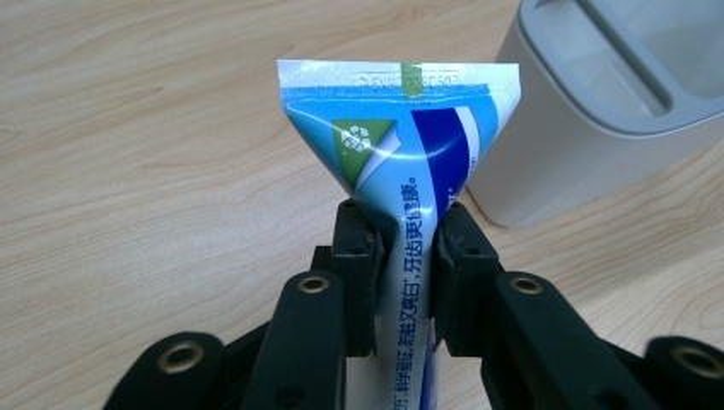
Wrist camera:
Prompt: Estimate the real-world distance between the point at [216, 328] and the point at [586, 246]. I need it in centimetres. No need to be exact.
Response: Roughly 22 centimeters.

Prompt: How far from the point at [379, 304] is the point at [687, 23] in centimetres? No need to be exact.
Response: Roughly 23 centimeters.

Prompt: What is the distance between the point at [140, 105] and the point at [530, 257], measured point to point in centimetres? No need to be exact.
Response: Roughly 28 centimeters.

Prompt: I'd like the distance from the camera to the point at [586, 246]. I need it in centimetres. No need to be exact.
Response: Roughly 23 centimeters.

